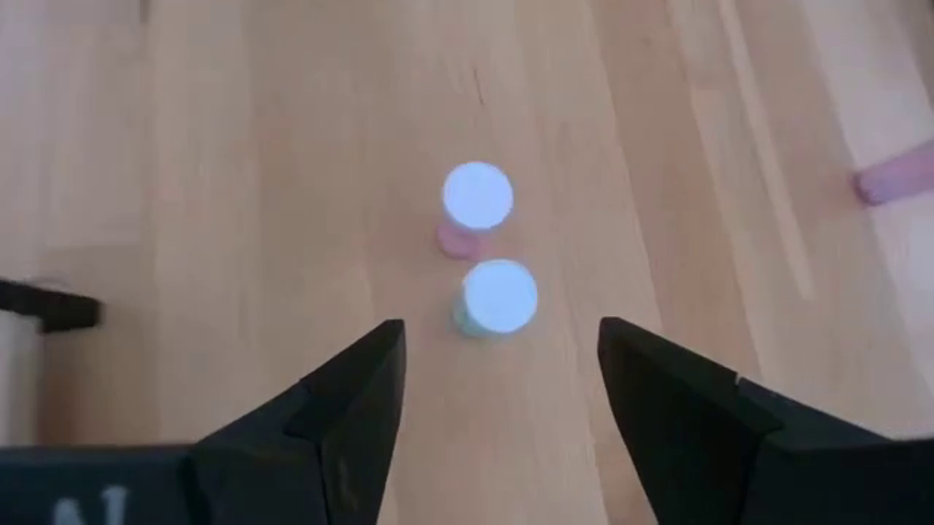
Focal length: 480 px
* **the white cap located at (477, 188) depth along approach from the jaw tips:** 8 centimetres.
